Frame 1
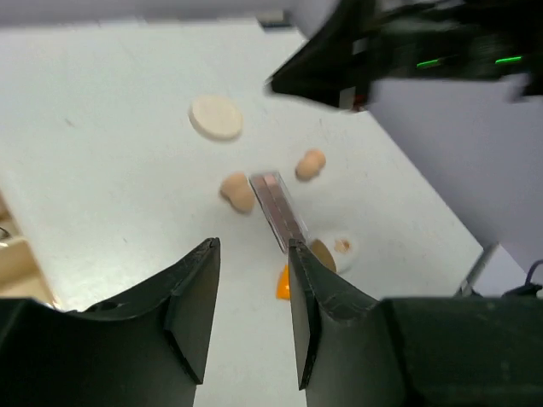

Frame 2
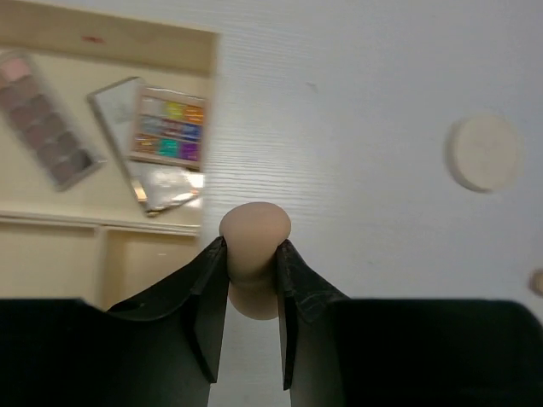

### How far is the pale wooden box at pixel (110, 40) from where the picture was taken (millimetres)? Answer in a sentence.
The z-distance from the camera to the pale wooden box at pixel (110, 40) is 291 mm.

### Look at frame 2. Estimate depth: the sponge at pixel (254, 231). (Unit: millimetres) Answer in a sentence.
The sponge at pixel (254, 231) has a depth from the camera of 130 mm.

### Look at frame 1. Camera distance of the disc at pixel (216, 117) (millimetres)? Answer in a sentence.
The disc at pixel (216, 117) has a depth from the camera of 534 mm.

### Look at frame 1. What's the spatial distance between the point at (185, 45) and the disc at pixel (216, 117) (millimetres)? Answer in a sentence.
A string stretched from the point at (185, 45) to the disc at pixel (216, 117) would measure 175 mm.

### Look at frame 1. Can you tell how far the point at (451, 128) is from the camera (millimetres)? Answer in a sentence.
The distance between the lens and the point at (451, 128) is 712 mm.

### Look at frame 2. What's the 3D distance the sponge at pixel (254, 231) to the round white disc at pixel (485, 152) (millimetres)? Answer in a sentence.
The direct distance between the sponge at pixel (254, 231) and the round white disc at pixel (485, 152) works out to 359 mm.

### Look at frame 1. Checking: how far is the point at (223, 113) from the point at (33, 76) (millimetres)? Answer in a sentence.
The estimated distance from the point at (33, 76) to the point at (223, 113) is 264 mm.

